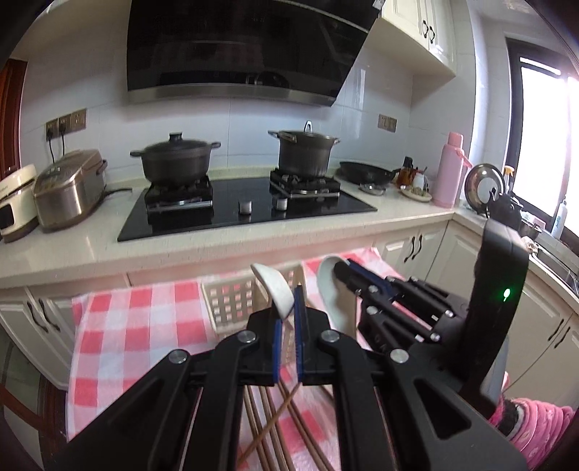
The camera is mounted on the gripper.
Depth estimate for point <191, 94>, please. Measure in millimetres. 675 mm
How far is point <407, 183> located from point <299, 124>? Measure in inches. 26.0 in
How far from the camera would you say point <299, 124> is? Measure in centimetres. 101.3 cm
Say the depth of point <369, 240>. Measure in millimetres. 703 mm
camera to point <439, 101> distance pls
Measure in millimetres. 998 mm
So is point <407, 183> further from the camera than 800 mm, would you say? Yes
